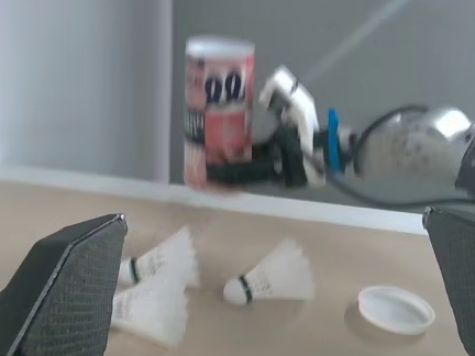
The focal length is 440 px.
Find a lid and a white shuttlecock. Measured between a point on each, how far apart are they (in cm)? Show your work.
Lid: at (396, 310), depth ≈ 38.4 cm
White shuttlecock: at (280, 277), depth ≈ 38.7 cm
Offset in the image plane ≈ 10.7 cm
Depth offset = 38.7 − 38.4 = 0.3 cm
Total distance = √(offset in the image plane² + depth offset²) = √(10.7² + 0.3²) = 10.7 cm
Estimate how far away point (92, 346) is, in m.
0.08
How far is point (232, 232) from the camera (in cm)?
53.9
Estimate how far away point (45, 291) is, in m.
0.06
